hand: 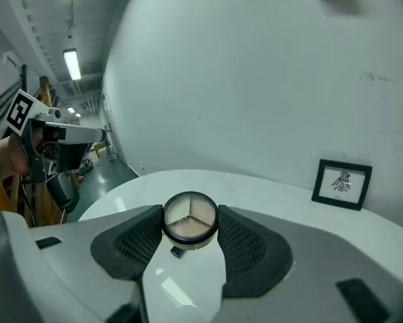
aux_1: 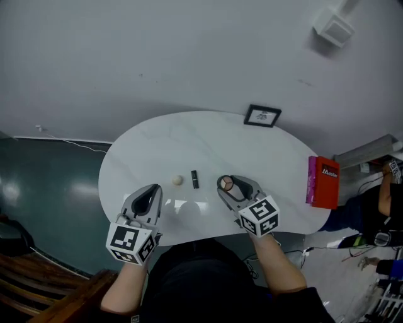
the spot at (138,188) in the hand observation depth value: 48 centimeters
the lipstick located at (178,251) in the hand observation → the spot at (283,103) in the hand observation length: 43 centimeters
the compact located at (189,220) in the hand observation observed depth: 11 centimeters
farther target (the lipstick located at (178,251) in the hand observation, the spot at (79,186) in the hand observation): the spot at (79,186) in the hand observation
